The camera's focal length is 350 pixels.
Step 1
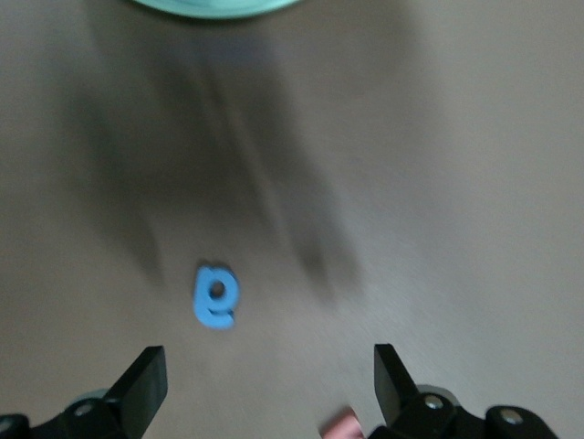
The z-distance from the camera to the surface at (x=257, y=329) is 20.9 cm.
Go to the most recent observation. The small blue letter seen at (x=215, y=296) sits 20.6 cm from the camera.
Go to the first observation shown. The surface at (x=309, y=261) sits 20.8 cm from the camera.
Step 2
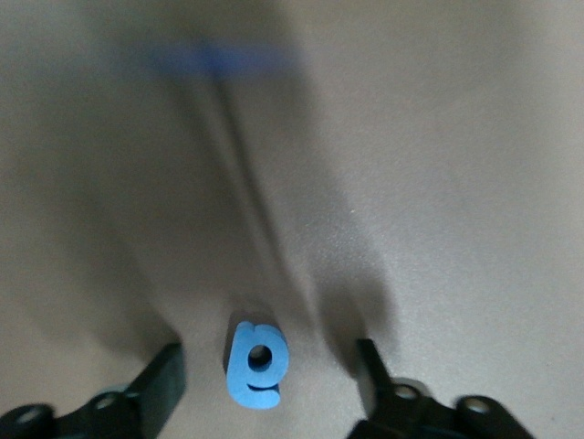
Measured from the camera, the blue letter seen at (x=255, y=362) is 14.8 cm away.
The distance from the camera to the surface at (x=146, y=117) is 14.2 cm.
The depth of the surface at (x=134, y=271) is 14.5 cm.
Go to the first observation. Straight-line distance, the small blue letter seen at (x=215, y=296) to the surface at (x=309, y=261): 5.8 cm.
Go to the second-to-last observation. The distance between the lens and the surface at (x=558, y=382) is 21.3 cm.
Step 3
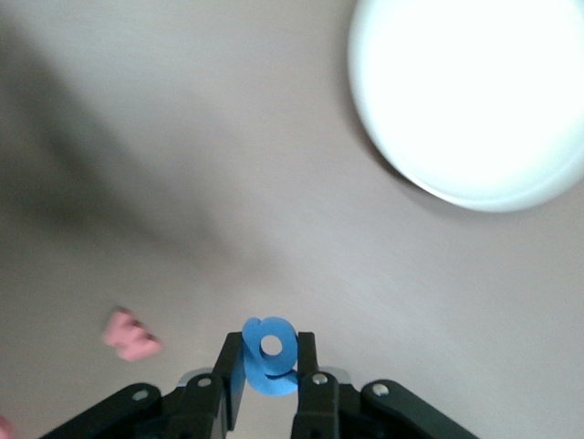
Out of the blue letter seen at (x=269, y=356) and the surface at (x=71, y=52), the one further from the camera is the surface at (x=71, y=52).
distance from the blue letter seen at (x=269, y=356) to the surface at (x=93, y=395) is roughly 18.7 cm
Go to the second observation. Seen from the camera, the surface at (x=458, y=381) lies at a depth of 15.5 cm.
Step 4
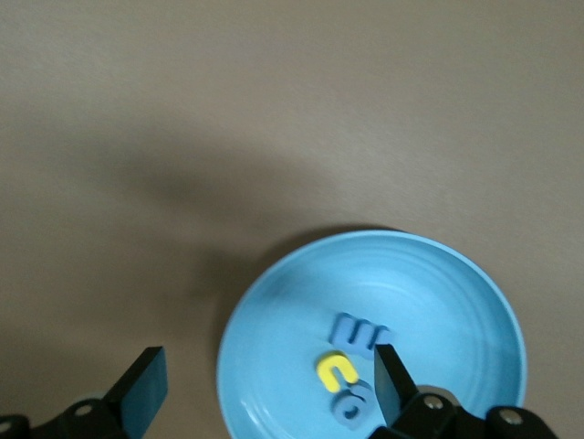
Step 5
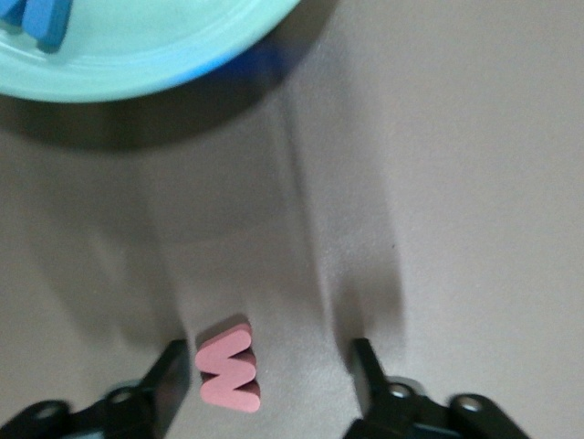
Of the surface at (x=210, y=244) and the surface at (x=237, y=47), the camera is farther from the surface at (x=210, y=244).
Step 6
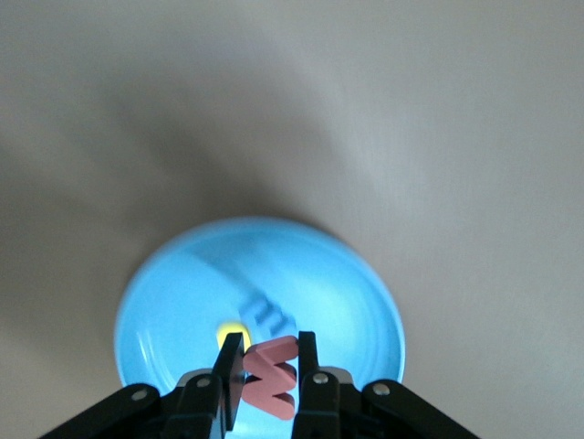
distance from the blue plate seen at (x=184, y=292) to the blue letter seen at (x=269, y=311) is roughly 6.1 cm
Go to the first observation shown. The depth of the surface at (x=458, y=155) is 20.6 cm.
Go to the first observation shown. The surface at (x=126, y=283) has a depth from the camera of 20.7 cm.
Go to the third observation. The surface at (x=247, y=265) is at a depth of 26.2 cm.
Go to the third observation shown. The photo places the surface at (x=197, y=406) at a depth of 10.1 cm.
